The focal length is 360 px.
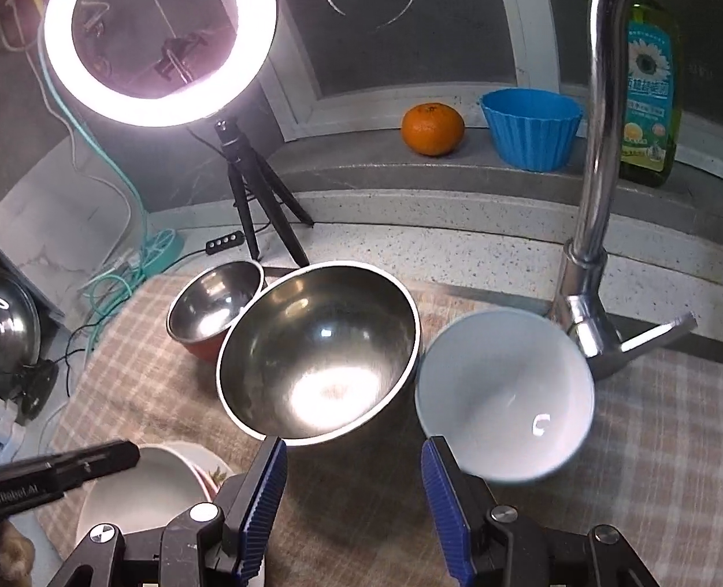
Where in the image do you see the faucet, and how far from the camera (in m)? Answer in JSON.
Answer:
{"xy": [592, 194], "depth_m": 0.183}

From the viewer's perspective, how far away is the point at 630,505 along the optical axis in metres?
0.157

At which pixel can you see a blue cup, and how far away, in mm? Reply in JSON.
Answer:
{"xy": [531, 130], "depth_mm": 293}

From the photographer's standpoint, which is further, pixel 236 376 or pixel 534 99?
pixel 534 99

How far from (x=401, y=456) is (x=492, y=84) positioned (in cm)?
45.2

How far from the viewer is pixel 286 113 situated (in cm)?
53.2

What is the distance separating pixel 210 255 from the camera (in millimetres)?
552

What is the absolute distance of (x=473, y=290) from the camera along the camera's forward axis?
1.159ft

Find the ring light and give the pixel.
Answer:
[158,38]

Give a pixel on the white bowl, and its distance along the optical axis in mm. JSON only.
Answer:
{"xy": [505, 396], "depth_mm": 213}

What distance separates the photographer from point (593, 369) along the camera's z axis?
21.0cm

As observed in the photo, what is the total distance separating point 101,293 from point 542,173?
76.9 cm

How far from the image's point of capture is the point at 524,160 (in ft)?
1.090

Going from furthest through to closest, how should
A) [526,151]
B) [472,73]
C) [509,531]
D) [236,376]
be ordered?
[472,73], [526,151], [236,376], [509,531]

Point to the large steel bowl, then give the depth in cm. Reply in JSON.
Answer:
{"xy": [320, 356], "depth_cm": 27.1}

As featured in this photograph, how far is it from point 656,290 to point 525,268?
0.525 feet

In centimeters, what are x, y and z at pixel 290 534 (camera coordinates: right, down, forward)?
(-5.1, 16.8, 20.7)

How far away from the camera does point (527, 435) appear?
0.617 ft

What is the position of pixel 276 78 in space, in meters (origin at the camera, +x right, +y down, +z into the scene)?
(-0.129, -0.350, 0.485)

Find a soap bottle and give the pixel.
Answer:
[649,84]

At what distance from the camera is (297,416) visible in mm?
245

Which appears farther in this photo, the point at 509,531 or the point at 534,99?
the point at 534,99

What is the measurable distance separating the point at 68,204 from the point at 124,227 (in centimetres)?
14.9
